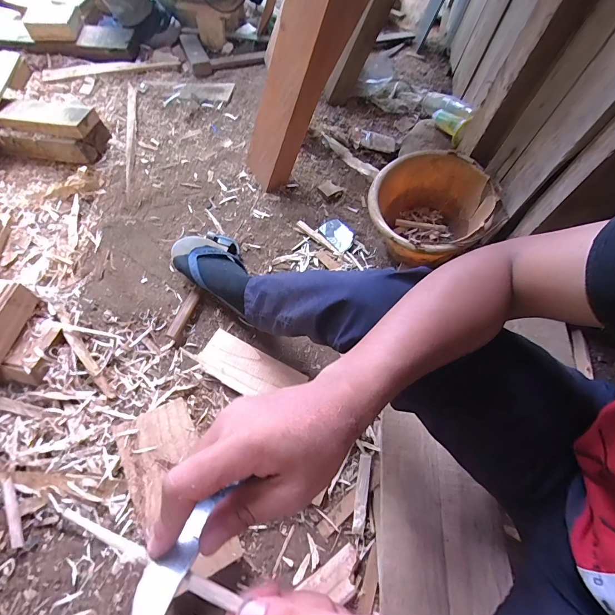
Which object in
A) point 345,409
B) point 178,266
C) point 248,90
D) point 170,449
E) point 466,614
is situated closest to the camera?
point 345,409

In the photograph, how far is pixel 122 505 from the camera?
558 millimetres

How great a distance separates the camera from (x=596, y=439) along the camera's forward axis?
307mm

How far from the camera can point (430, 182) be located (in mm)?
786

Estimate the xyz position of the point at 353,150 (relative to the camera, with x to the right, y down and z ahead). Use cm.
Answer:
(13.2, -45.1, 97.2)

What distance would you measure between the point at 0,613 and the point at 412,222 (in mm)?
1010

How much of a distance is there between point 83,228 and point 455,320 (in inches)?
34.55

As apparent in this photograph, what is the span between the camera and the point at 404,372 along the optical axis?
24.9 centimetres

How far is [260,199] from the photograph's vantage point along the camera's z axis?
0.90m

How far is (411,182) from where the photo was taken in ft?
2.58

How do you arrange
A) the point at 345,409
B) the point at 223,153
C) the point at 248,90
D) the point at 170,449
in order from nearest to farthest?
the point at 345,409, the point at 170,449, the point at 223,153, the point at 248,90

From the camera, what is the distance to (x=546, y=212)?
59.2cm

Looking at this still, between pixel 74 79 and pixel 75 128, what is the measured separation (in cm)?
45.4

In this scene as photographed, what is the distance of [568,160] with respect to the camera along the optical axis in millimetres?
541

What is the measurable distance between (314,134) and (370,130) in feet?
0.55

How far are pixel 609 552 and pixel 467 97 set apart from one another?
1055 millimetres

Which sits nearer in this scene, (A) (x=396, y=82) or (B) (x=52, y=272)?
(B) (x=52, y=272)

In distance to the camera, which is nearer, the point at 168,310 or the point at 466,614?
the point at 466,614

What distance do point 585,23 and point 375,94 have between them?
72.9 centimetres

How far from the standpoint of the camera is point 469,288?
0.961 ft

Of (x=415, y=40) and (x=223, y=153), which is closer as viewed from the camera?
(x=223, y=153)

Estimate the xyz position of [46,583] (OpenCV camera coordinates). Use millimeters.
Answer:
(-392, 414, 509)

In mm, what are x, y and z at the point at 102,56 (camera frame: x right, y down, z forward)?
(-712, -872, 1175)
